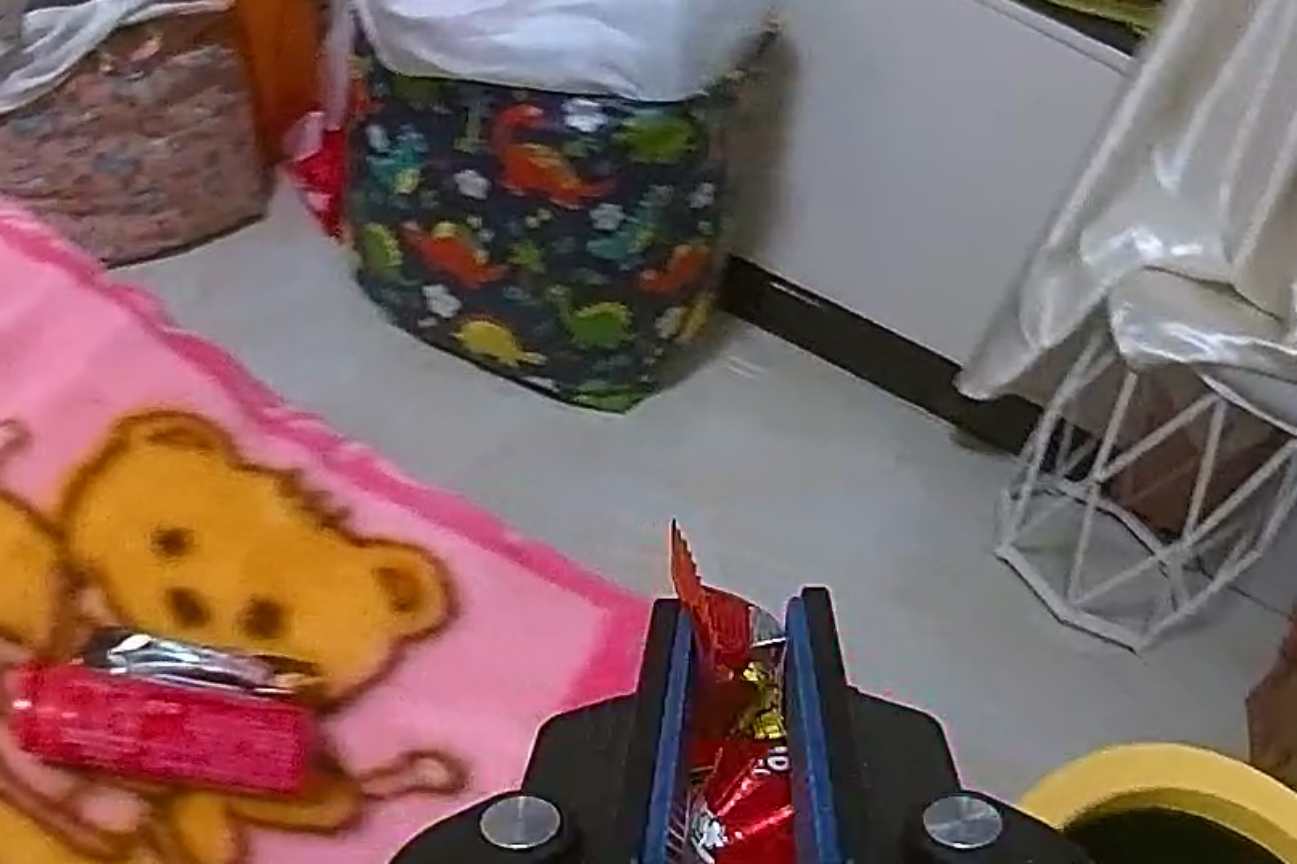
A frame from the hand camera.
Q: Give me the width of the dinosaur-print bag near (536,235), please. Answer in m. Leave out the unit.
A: 0.490
